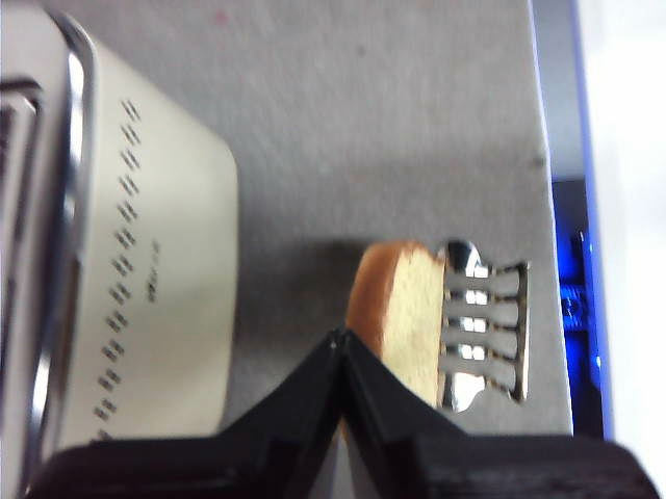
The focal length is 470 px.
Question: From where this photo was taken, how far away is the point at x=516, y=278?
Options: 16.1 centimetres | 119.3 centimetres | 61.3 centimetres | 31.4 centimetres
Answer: 31.4 centimetres

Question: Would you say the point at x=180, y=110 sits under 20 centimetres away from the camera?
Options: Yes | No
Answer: No

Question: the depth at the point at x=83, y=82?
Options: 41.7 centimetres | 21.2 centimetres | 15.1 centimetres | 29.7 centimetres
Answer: 21.2 centimetres

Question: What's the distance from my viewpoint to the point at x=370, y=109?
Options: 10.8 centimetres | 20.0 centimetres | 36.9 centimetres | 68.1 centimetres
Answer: 36.9 centimetres

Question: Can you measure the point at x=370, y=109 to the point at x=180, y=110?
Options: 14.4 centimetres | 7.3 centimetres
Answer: 14.4 centimetres

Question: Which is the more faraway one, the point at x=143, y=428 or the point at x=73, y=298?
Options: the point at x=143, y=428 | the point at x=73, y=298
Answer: the point at x=143, y=428

